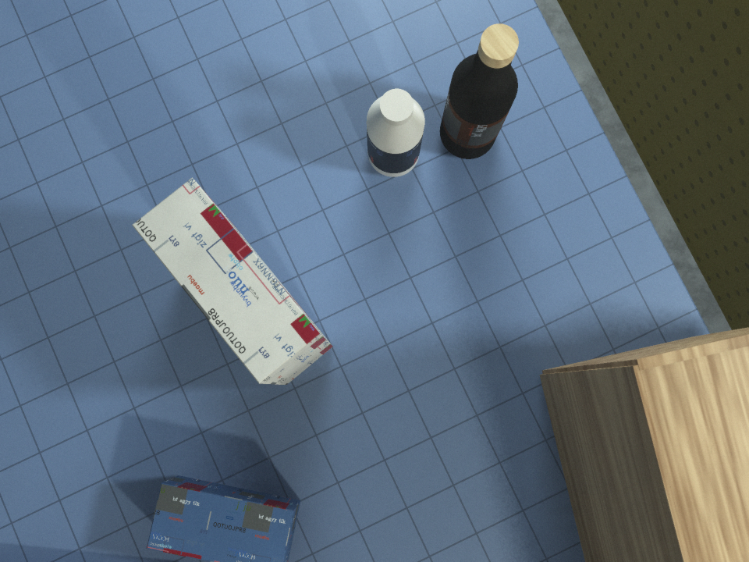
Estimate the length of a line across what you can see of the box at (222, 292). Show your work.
Actual size: about 6.3 cm
Endpoints: (201, 311), (262, 261)
Size in the image = sqrt((262 - 201)^2 + (311 - 261)^2) = 79 px
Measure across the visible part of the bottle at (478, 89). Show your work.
Actual size: about 5.8 cm
Endpoints: (452, 77), (511, 104)
Size in the image = sqrt((511 - 452)^2 + (104 - 77)^2) = 65 px
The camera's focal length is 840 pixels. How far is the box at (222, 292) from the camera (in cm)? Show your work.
Depth = focal length * actual size / size in the image = 840 * 6.3 / 79 = 67.0 cm
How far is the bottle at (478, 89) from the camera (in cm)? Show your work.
Depth = focal length * actual size / size in the image = 840 * 5.8 / 65 = 75.0 cm
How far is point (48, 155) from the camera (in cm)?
88.4
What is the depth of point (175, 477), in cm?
82.3
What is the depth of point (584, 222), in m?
0.873
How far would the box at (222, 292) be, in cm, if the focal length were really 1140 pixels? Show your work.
Depth = focal length * actual size / size in the image = 1140 * 6.3 / 79 = 90.9 cm
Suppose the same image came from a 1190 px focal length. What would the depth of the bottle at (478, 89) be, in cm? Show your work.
Depth = focal length * actual size / size in the image = 1190 * 5.8 / 65 = 106.2 cm
